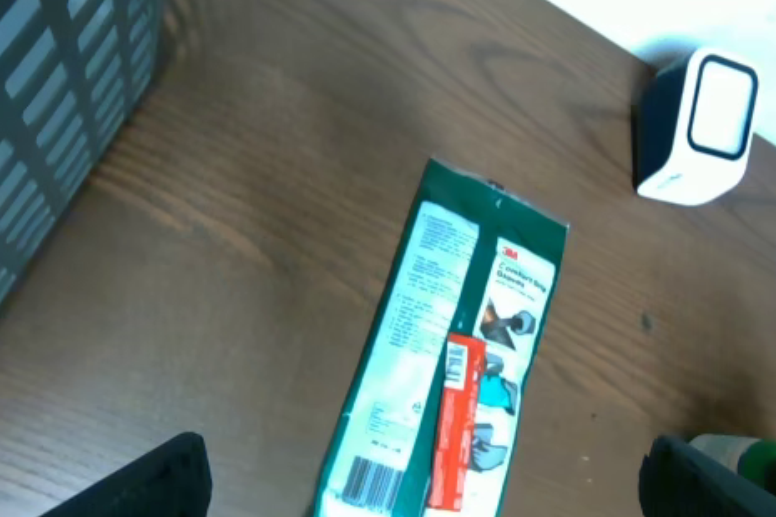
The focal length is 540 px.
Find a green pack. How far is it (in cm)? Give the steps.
Location: (478, 255)
Endpoints: (363, 353), (519, 403)
Span in pixels = sqrt((519 - 363)**2 + (403 - 353)**2) = 164 px
Actual span ~ 12.8 cm
Distance from the camera = focal length * actual span / span in pixels = 540 * 12.8 / 164 = 42.1 cm
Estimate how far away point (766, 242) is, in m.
0.576
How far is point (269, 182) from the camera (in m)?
0.396
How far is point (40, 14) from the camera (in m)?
0.190
